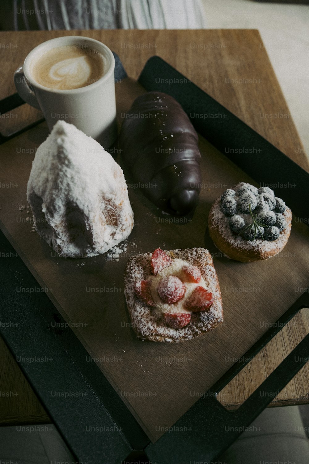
the strawberry pastry at [172, 294] grasp width = 86 mm
width of the chocolate-glazed croissant at [162, 152] in scene = 74 mm
the rosemary sprig at [255, 224] camera range = 434 mm
the white ceramic mug at [74, 100] width estimate = 99 mm
